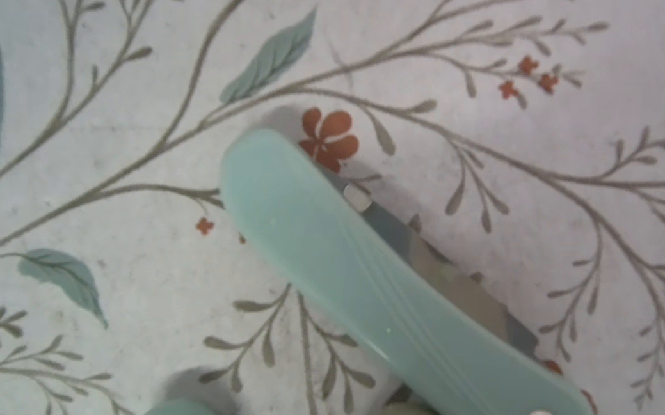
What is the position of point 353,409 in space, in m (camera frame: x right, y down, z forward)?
(0.006, 0.045, 0.100)

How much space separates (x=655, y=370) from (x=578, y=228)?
0.112 feet

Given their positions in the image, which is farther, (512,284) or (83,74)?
(83,74)

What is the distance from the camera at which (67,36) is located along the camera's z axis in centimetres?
12.7

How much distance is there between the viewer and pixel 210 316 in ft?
0.365

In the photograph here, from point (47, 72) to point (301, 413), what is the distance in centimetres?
10.4

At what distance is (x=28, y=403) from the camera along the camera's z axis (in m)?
0.124

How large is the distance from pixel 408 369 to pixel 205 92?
0.079 m

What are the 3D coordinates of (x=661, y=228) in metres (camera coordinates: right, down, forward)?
(0.073, 0.004, 0.083)

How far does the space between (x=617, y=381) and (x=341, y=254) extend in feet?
0.223

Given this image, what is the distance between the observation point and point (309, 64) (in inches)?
4.27

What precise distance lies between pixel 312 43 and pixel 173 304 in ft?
0.225

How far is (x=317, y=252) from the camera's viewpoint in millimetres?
99

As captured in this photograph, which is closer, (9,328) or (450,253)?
(450,253)

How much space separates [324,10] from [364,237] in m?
0.052

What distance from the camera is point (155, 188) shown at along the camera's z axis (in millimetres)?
118

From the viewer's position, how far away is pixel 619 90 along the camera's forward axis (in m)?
0.088

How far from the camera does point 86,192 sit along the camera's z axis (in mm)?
123

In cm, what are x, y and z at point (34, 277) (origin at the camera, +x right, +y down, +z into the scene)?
(-7.5, 1.8, 12.6)

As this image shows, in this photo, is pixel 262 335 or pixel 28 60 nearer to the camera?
pixel 262 335

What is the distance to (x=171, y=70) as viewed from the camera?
0.388 feet
